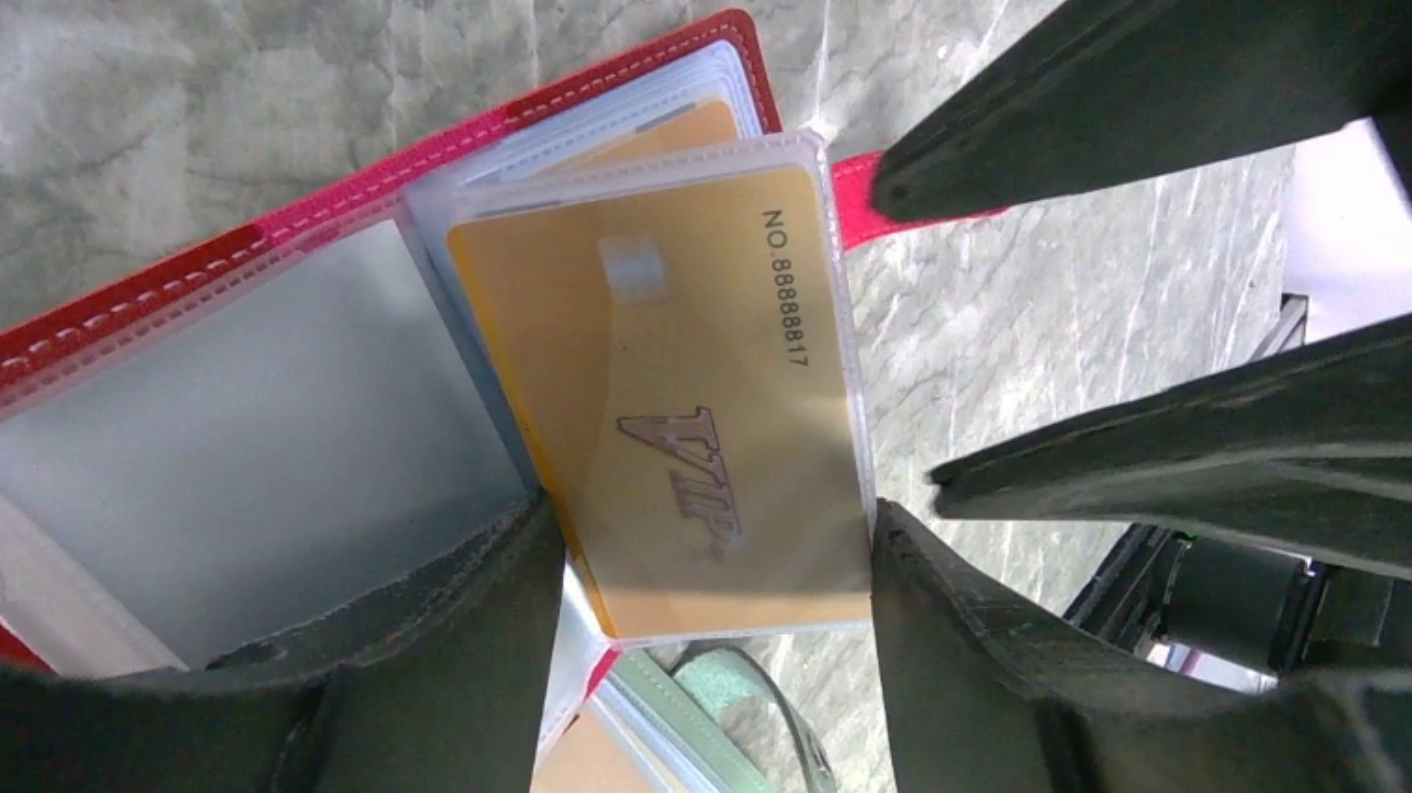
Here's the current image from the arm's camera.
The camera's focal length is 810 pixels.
the gold card near (x=650, y=295) width across ... 5 cm.
measured depth of the gold card near (x=650, y=295) ... 12 cm.
